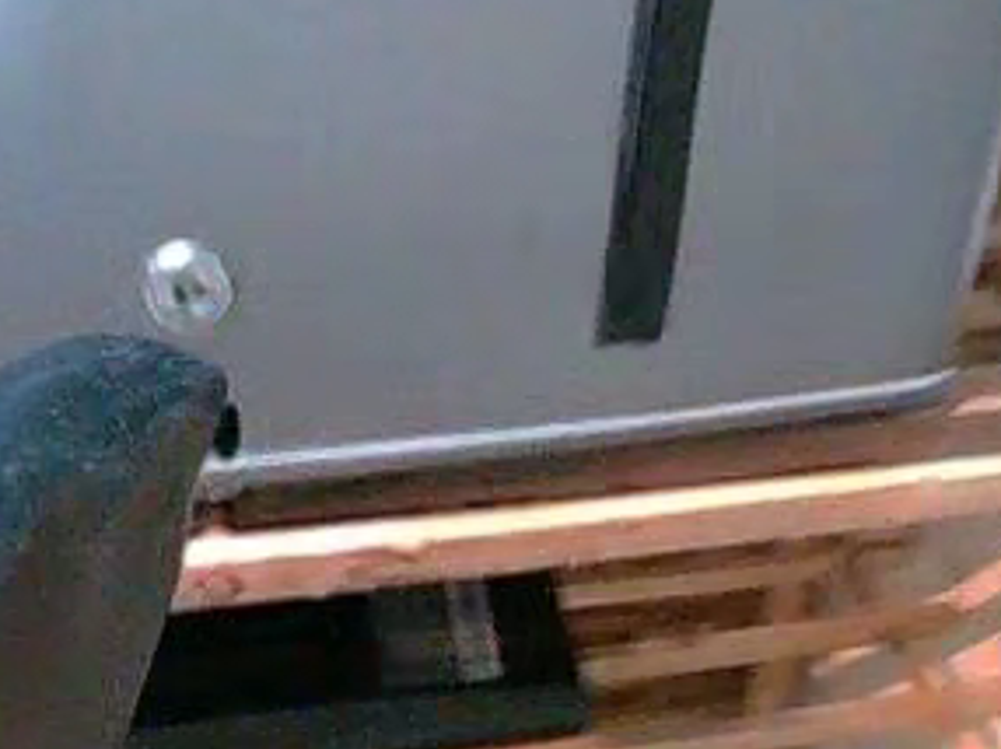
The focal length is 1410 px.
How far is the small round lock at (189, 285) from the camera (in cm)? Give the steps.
Actual span ≈ 2.2 cm
Opposite edges: (189, 239), (189, 330)
Span in pixels = 330 - 239 = 91 px
Depth = focal length * actual span / span in pixels = 1410 * 2.2 / 91 = 34.1 cm
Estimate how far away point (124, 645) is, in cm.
8.8
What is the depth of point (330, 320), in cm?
33.1
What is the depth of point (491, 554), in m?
0.365
